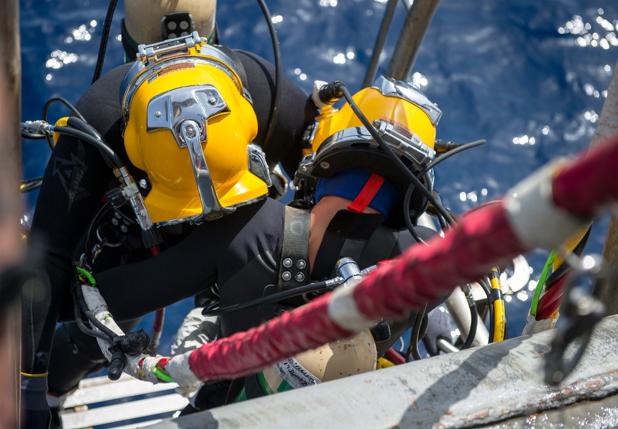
Question: Estimate the distance that separates the green cable near (542,283) and the yellow diving helmet near (191,132). [metres] A rough figure will do. Number only.
Answer: 0.7

Question: Roughly how far is the yellow cable near (498,308) from the nylon harness strap near (294,249) in the actual scene? [metres] A rough figure will do. Number only.
Answer: 0.5

Question: I want to know how far the green cable near (542,283) is from the camera. [metres] A rough figure will do. Number only.
Answer: 1.7

Question: How far back from the lens is the nylon harness strap near (294,249)? [metres] A rough figure will do. Number only.
Answer: 1.8

Question: So which is further, the surface at (175,25) or the yellow diving helmet near (191,132)?
Answer: surface at (175,25)

